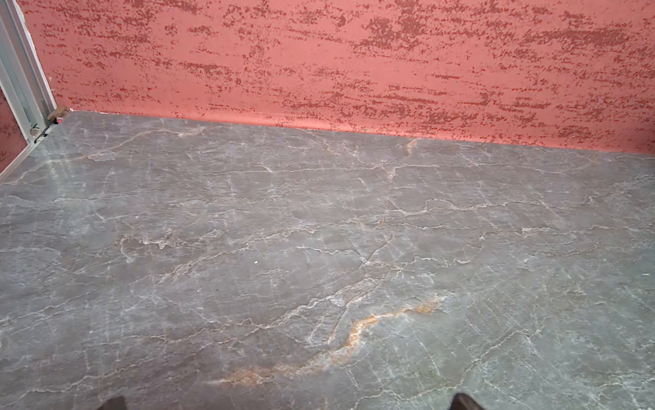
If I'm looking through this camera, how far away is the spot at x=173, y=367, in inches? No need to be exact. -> Around 7 inches
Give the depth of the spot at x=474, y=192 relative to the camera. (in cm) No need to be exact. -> Around 38 centimetres
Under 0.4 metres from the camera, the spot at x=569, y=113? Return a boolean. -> False
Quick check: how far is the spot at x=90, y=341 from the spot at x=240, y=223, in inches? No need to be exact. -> Around 5 inches
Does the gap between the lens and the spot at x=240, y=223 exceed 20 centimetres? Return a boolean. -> True
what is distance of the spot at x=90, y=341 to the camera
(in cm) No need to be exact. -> Around 18 centimetres
